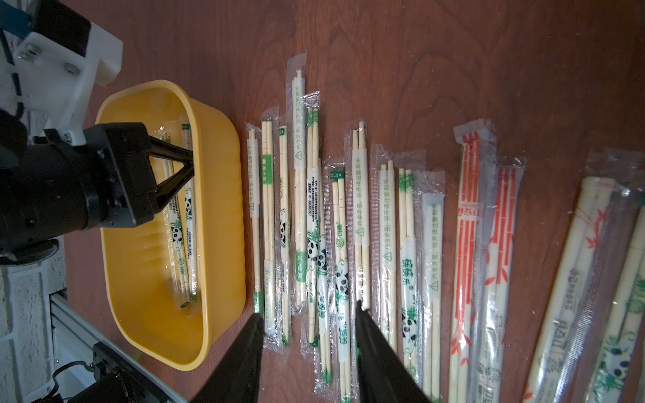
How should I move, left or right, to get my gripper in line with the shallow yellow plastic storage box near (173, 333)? left
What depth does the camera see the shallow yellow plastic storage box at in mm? roughly 248 millimeters
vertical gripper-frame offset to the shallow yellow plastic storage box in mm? down by 146 millimeters
